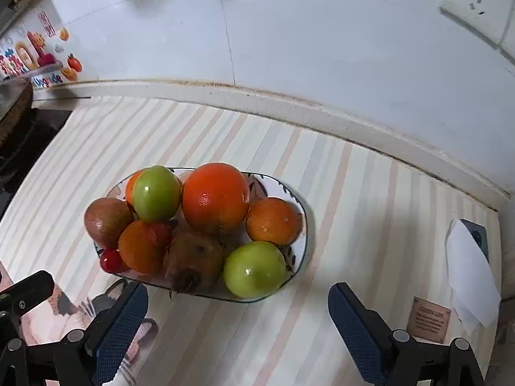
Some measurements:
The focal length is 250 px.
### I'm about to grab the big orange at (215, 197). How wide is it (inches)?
2.8

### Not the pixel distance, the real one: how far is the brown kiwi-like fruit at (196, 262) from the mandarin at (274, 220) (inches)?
3.4

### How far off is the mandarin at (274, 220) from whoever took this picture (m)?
0.237

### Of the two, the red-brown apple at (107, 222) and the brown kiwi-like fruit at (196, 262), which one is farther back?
red-brown apple

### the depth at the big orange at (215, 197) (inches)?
9.4

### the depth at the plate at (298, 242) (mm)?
261

